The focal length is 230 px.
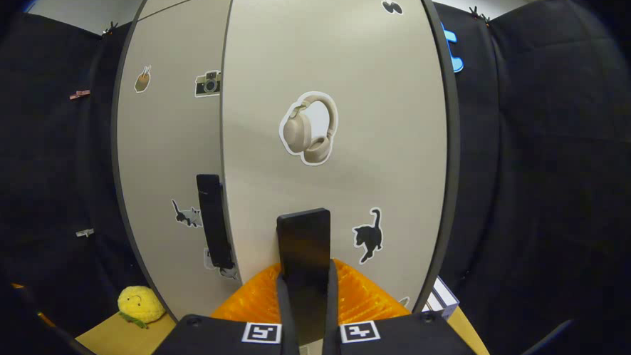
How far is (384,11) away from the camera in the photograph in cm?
13.0

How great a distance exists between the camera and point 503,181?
2.217ft

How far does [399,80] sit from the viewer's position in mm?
145

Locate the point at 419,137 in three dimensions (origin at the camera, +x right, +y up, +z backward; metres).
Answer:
(0.081, 0.034, -0.161)

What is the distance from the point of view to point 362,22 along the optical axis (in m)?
0.13

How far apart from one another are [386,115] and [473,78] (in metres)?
0.82

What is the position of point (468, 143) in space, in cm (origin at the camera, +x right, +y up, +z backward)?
(55.7, 12.6, -68.3)

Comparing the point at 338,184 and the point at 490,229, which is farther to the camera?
the point at 490,229

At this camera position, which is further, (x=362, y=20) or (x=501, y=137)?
(x=501, y=137)

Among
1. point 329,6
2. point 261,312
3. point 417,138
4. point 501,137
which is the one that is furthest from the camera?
point 501,137

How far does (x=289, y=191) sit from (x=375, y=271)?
0.11 m

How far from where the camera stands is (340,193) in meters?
0.14

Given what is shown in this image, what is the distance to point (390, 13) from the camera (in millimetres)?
132

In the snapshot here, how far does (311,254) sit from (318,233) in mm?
16

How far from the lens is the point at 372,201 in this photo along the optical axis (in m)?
0.15

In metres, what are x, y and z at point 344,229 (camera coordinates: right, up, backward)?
(0.020, -0.040, -0.150)

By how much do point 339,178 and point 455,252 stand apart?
36.73 inches

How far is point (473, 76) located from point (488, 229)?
69.4 cm

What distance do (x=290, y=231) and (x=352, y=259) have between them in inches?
2.49

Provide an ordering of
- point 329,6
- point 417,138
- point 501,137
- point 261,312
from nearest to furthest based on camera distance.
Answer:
1. point 261,312
2. point 329,6
3. point 417,138
4. point 501,137

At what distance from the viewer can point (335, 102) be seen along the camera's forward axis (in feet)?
0.43

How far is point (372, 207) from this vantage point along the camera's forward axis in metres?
0.15
